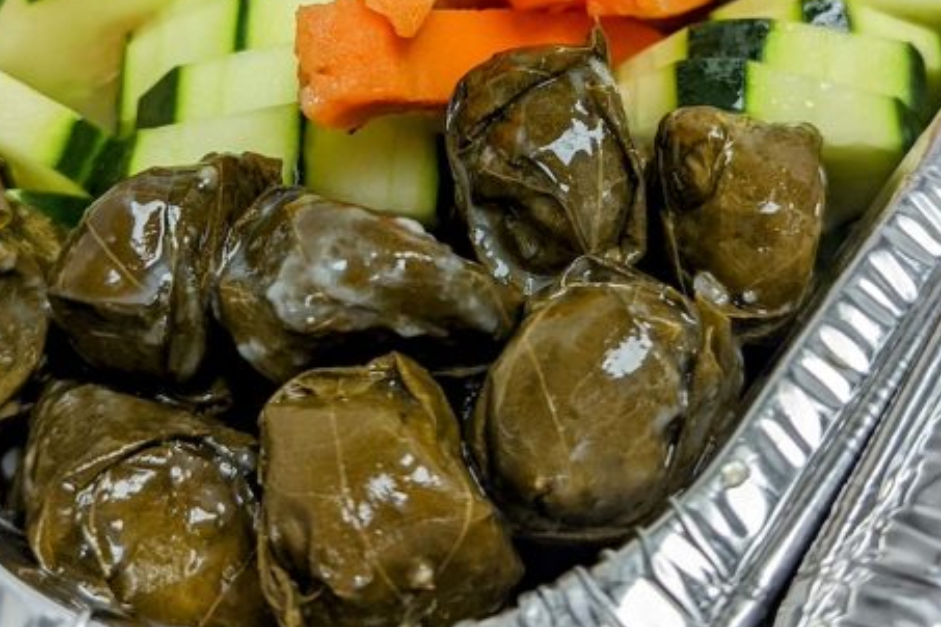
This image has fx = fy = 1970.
| the cucumber slice at (x=784, y=102) real-world length | 0.042 m. |
| gripper opening for the carrot stick at (x=424, y=61) | 0.012 m. |
| the carrot stick at (x=424, y=61) camera depth | 0.281 m. |
